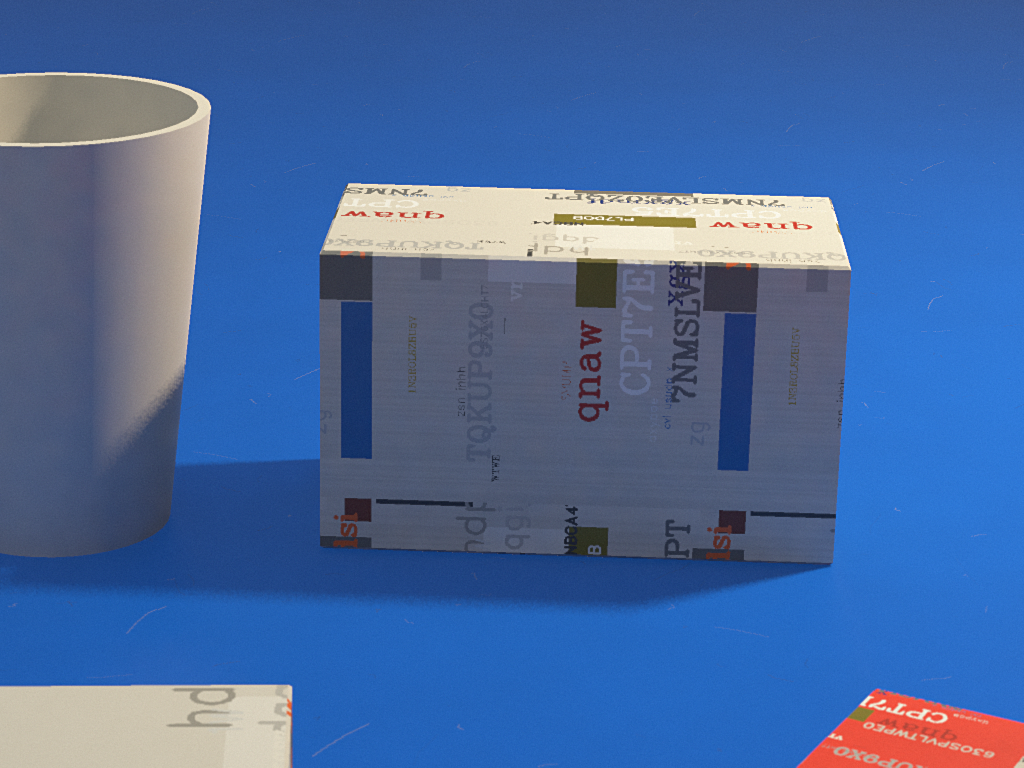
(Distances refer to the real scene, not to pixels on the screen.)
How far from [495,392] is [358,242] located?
0.160ft

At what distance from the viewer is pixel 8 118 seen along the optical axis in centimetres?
68.9

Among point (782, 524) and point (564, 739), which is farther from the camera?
point (782, 524)

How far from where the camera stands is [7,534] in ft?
2.170

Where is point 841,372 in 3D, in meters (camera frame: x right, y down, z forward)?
(0.079, -0.003, 0.652)

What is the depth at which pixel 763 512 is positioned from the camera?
2.178 ft

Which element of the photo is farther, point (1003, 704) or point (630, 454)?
point (630, 454)

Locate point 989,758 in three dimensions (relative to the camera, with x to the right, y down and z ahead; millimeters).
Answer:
(89, 70, 508)

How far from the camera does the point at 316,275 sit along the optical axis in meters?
0.897

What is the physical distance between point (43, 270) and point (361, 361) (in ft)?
0.260

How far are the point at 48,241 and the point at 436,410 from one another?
0.333ft

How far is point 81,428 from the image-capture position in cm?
65.0

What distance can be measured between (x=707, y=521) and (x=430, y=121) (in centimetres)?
47.3

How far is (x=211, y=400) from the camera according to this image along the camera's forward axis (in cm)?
77.6

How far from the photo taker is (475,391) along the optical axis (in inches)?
25.85

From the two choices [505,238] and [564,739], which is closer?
[564,739]

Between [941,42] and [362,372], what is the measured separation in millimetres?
691

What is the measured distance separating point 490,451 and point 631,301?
5.1cm

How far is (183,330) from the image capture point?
66.7cm

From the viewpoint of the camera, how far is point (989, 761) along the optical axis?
0.507 metres

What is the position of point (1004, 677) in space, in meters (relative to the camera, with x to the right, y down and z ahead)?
(0.110, 0.066, 0.608)
